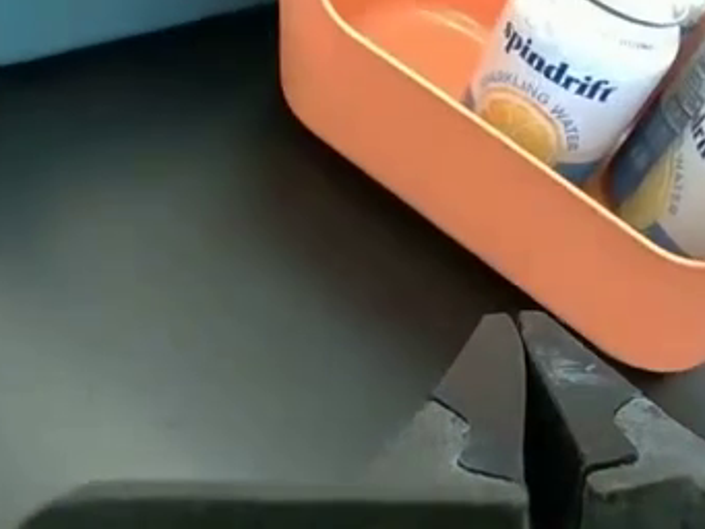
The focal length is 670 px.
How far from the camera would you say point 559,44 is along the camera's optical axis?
0.733 feet

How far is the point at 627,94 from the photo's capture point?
228mm

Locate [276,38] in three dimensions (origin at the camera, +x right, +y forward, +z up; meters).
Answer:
(-0.040, 0.361, 0.121)

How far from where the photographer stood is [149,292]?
25.7 cm

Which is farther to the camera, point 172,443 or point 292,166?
point 292,166

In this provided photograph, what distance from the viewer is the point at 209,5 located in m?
0.332

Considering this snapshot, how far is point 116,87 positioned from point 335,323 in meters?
0.150

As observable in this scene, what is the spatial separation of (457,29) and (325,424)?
0.258m

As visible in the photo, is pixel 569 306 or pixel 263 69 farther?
pixel 263 69

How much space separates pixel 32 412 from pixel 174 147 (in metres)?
0.125

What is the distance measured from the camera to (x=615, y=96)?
227 millimetres

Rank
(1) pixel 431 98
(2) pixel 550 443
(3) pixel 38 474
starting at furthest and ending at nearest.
(1) pixel 431 98 → (3) pixel 38 474 → (2) pixel 550 443

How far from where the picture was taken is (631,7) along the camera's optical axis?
0.213 m

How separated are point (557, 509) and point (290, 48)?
250 millimetres

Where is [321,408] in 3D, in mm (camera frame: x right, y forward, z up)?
(-10, 245, -51)

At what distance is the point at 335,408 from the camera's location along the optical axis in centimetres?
24.6

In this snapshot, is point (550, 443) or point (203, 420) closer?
point (550, 443)

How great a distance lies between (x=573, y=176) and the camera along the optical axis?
0.867 ft

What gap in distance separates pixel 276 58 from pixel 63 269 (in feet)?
0.520

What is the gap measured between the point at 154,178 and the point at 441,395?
23.6cm

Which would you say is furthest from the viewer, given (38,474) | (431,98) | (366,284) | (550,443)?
(366,284)

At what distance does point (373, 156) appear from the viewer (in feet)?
0.948

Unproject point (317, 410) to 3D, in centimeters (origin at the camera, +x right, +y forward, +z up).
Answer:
(-1.1, 24.4, -5.1)
